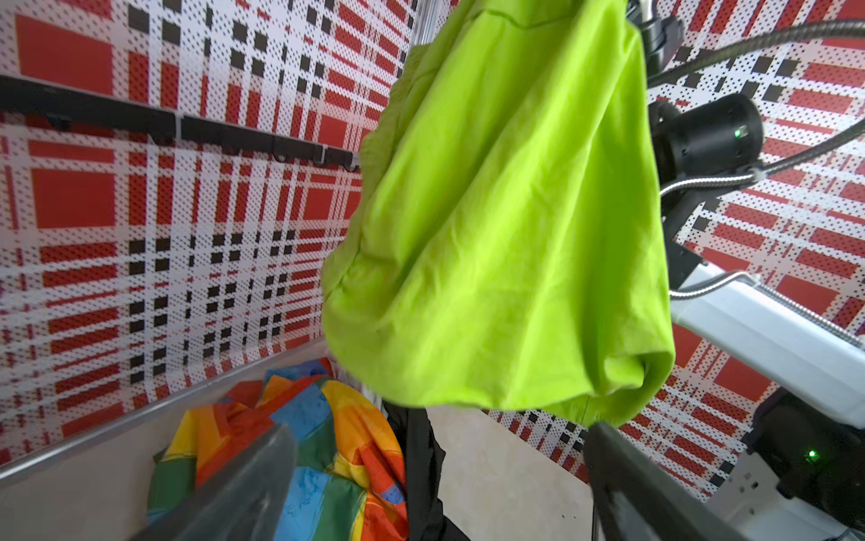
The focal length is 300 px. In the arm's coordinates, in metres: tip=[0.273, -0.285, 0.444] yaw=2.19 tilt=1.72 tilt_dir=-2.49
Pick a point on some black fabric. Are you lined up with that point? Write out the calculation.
Black fabric: at (407, 427)
Where the gripper would land if lowered vertically: below the image
Gap right in the image ≈ 0.025 m
Gap up in the image ≈ 0.271 m
Image right, in the arm's axes = (cos(yaw), sin(yaw)) = (cos(2.19), sin(2.19)) = (-0.580, 0.814)
Image up, in the arm's axes = (-sin(yaw), cos(yaw)) = (-0.814, -0.580)
Move = gap right · image right + gap up · image up = 0.025 · (-0.580, 0.814) + 0.271 · (-0.814, -0.580) = (-0.235, -0.137) m
Target = tip + move = (0.273, -0.285) + (-0.235, -0.137) = (0.038, -0.422) m
Distance to move = √((-0.235)² + (-0.137)²) = 0.272 m
Lined up (within 0.02 m)? 0.272 ≥ 0.02, so no
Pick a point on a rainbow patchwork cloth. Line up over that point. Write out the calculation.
Rainbow patchwork cloth: at (347, 492)
Where the gripper would land if lowered vertically: below the image
Gap right in the image ≈ -0.036 m
Gap up in the image ≈ 0.220 m
Image right, in the arm's axes = (cos(yaw), sin(yaw)) = (cos(2.19), sin(2.19)) = (-0.580, 0.814)
Image up, in the arm's axes = (-sin(yaw), cos(yaw)) = (-0.814, -0.580)
Move = gap right · image right + gap up · image up = -0.036 · (-0.580, 0.814) + 0.220 · (-0.814, -0.580) = (-0.158, -0.157) m
Target = tip + move = (0.273, -0.285) + (-0.158, -0.157) = (0.115, -0.442) m
Distance to move = √((-0.158)² + (-0.157)²) = 0.223 m
Lined up before the move (within 0.02 m)? 0.223 ≥ 0.02, so no
